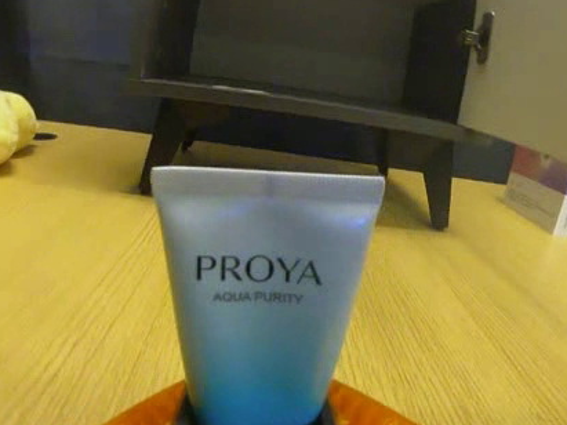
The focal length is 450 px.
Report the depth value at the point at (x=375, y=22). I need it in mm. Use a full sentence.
The point at (x=375, y=22) is at a depth of 598 mm.
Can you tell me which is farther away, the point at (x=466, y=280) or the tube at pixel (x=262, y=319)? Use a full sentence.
Of the point at (x=466, y=280) and the tube at pixel (x=262, y=319), the one sitting further away is the point at (x=466, y=280).
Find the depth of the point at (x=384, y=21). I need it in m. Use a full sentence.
The point at (x=384, y=21) has a depth from the camera of 0.598 m.
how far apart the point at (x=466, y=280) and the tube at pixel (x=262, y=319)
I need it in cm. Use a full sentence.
From the point at (x=466, y=280) to the tube at pixel (x=262, y=319) it is 29.1 cm.
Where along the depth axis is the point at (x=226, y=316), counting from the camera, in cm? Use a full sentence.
Along the camera's viewing axis, the point at (x=226, y=316) is 9.5 cm out.
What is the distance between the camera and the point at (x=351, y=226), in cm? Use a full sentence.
From the lens, the point at (x=351, y=226) is about 9.1 cm away.
